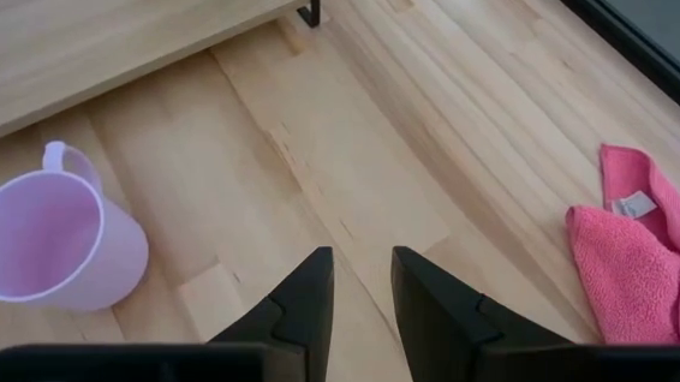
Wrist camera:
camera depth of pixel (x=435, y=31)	44.1 centimeters
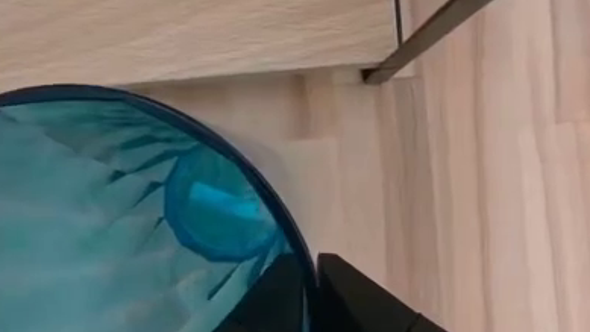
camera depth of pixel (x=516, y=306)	25.9 centimeters
